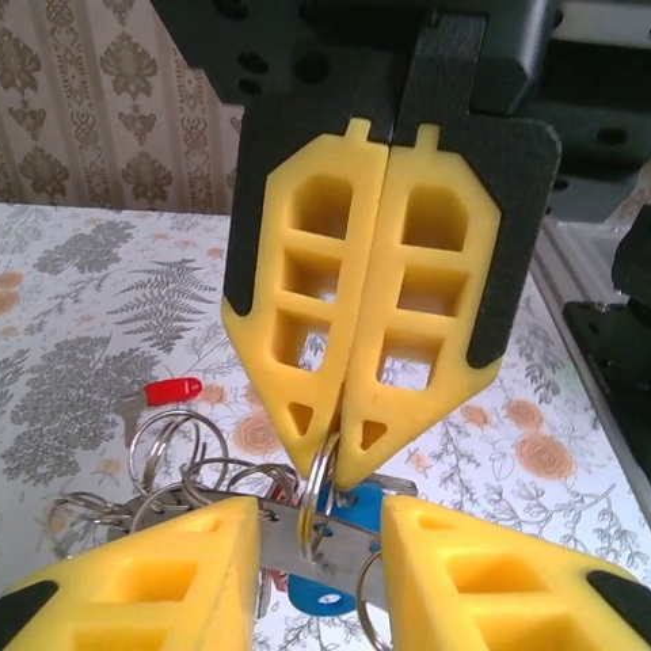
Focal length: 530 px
Question: Which direction along each gripper axis, and how far, to get the fingertips on the blue tag seen at (316, 600)?
1) 1 millimeter left; 40 millimeters down; 14 millimeters forward
2) 1 millimeter left; 40 millimeters up; 14 millimeters forward
Answer: 1)

Question: Please say if the red-edged tag seen at (178, 389) is on the left or right of the tool.
1) left
2) right
Answer: 1)

Question: What forward advance puts the fingertips level with the red-edged tag seen at (178, 389)?
1) 1026 millimeters
2) 530 millimeters
3) 274 millimeters
Answer: 3)

